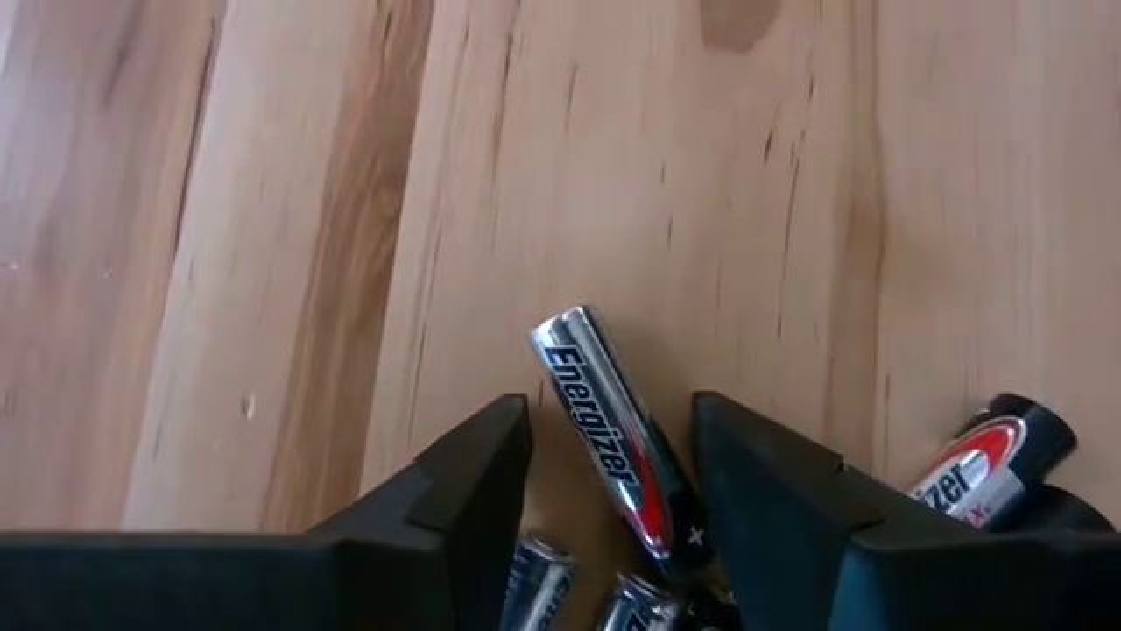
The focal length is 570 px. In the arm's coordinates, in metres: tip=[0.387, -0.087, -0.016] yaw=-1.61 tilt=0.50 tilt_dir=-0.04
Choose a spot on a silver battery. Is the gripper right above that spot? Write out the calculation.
Silver battery: at (608, 430)
Going straight down, the gripper lands at: (617, 419)
Offset right in the picture ≈ -0.002 m
Offset up in the picture ≈ -0.001 m
Picture right, in the arm's axes = (cos(yaw), sin(yaw)) = (cos(-1.61), sin(-1.61)) = (-0.039, -0.999)
Picture up, in the arm's axes = (-sin(yaw), cos(yaw)) = (0.999, -0.039)
Move = offset right × picture right + offset up × picture up = -0.002 × (-0.039, -0.999) + (-0.001) × (0.999, -0.039) = (-0.001, 0.002) m
New position = tip + move = (0.387, -0.087) + (-0.001, 0.002) = (0.386, -0.085) m
Length of the move = √((-0.001)² + 0.002²) = 0.002 m
Lined up (within 0.02 m)? 0.002 < 0.02, so yes
